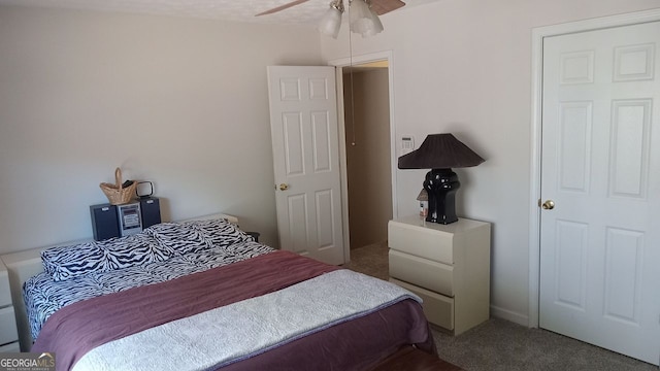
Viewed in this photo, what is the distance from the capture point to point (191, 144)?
395cm

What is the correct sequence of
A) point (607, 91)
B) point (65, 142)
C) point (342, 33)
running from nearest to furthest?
point (607, 91) < point (65, 142) < point (342, 33)

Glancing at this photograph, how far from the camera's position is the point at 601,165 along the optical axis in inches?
114

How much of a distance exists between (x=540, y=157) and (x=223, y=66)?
99.4 inches

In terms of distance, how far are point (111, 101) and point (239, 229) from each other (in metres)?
1.33

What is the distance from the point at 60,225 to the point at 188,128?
1.15 metres

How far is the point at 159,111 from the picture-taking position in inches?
148

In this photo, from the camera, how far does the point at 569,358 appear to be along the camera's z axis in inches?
115

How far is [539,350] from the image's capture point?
119 inches

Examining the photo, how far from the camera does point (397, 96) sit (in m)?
3.99

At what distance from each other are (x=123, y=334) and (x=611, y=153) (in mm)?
2732

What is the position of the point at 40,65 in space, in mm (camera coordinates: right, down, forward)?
(-1923, -799, 3279)

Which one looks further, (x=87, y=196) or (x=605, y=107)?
(x=87, y=196)

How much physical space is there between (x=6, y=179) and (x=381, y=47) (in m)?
2.89

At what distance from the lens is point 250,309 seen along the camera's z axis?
228cm

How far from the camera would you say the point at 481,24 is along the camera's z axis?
3332 millimetres

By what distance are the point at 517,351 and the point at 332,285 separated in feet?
4.41

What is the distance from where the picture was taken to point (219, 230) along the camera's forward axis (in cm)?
355

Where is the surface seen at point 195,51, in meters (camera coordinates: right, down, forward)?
(-1.06, -1.06, 3.89)

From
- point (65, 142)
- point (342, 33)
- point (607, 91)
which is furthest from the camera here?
point (342, 33)

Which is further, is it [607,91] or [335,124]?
[335,124]

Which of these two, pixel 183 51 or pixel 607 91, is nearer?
pixel 607 91

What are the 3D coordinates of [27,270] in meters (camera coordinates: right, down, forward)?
(-1.89, 0.53, 3.07)
